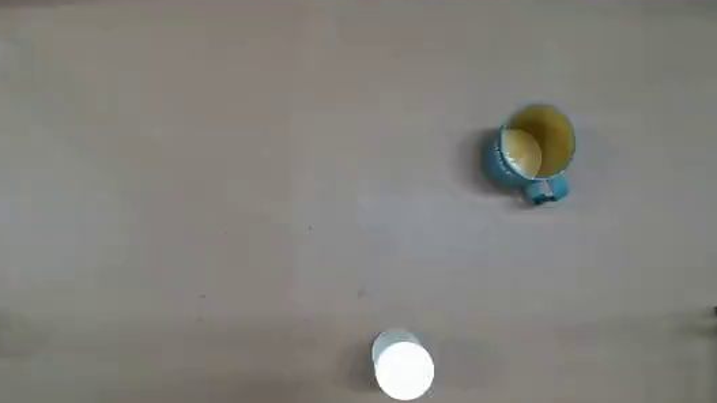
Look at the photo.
(1) 40 mm: is the white lid at 404,364 wider than that? Return a boolean.
Solution: True
(2) Estimate how far from the lens the teal mug at 528,155 is. In millimeters, please. No need to be exact.
Solution: About 643 mm
(3) From this vantage point, how far off is the white lid at 404,364, in millimeters? No need to be exact.
Solution: About 526 mm
